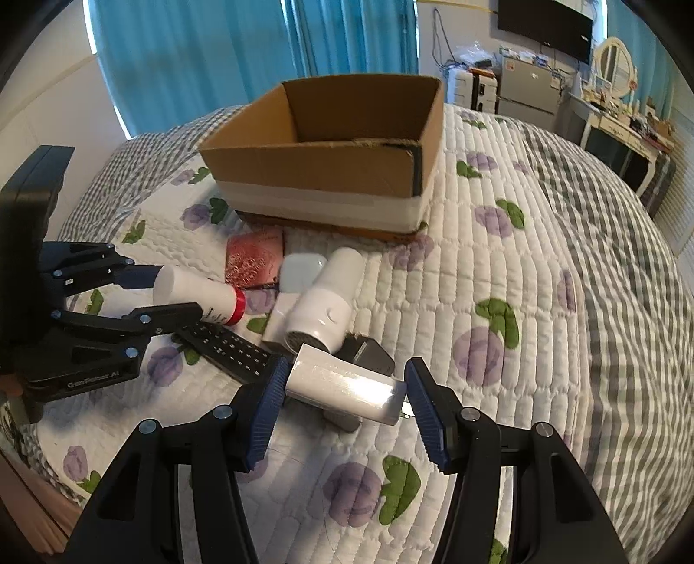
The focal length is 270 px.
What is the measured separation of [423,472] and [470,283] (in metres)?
0.155

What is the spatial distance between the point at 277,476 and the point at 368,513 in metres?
0.072

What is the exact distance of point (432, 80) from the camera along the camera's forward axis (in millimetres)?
230

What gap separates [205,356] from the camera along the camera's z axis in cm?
20.7

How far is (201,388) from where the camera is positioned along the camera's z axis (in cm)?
19.7

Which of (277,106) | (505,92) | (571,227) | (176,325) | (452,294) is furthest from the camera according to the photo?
(505,92)

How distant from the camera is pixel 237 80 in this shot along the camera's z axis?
1084mm

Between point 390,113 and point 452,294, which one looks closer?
point 452,294

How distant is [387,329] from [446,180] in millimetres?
201

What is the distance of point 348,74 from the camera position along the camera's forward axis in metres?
0.257

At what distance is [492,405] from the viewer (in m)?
0.165

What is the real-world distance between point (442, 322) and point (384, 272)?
7.2 cm

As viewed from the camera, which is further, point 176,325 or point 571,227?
point 571,227

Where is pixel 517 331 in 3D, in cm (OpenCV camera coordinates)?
(13.4, 3.1, 17.9)

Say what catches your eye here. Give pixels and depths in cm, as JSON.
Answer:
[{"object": "flat white charger block", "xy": [347, 388], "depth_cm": 11.0}, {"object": "white floral quilt", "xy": [499, 282], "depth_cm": 20.1}]

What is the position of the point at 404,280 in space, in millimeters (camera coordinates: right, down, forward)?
(51, -10, 234)

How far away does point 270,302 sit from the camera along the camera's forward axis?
10.31 inches

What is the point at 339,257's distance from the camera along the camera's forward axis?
0.245m
